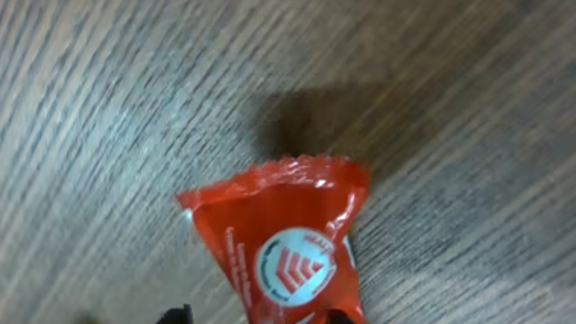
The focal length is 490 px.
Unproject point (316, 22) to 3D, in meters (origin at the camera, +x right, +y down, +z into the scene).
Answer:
(0.005, -0.026, 0.090)

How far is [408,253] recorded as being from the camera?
0.356 feet

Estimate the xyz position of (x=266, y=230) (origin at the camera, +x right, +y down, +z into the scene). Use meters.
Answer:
(-0.004, 0.013, 0.091)

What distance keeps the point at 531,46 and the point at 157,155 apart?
0.077m

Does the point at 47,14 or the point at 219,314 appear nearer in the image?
the point at 47,14

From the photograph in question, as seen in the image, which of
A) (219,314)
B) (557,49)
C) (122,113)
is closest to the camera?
(557,49)

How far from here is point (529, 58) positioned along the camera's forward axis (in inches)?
3.40

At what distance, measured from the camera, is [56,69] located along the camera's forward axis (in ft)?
0.342

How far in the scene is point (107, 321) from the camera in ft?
0.452

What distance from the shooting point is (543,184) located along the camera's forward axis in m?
0.096

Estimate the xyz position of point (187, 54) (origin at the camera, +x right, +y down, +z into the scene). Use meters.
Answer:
(-0.020, -0.022, 0.097)

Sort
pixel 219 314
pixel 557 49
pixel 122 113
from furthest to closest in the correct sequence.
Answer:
pixel 219 314, pixel 122 113, pixel 557 49

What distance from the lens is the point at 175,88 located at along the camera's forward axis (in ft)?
0.333

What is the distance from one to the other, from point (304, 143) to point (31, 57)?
63 mm

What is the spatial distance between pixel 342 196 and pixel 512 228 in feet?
0.117

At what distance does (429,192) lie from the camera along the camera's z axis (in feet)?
0.331

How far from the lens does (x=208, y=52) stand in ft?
0.316

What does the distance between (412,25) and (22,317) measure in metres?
0.137

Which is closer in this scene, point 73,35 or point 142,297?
point 73,35

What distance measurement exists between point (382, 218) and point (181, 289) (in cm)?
5.6

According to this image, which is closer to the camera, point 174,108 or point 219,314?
point 174,108

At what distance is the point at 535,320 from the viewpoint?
0.110 meters
